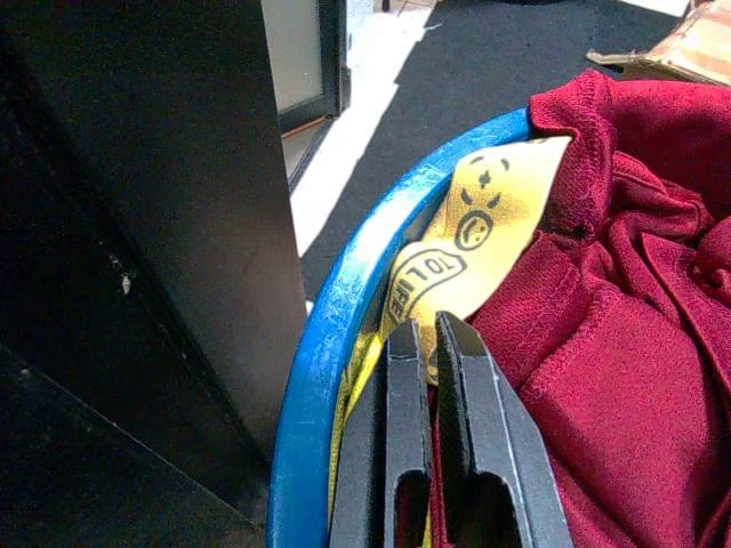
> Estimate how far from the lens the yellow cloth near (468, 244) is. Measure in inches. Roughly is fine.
~6 inches
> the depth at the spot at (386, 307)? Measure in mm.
~136 millimetres
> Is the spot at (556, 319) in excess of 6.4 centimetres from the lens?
yes
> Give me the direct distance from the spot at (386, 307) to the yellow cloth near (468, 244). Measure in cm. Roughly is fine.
~3 centimetres
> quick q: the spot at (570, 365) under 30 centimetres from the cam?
yes
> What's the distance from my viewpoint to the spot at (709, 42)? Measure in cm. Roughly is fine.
~87 centimetres
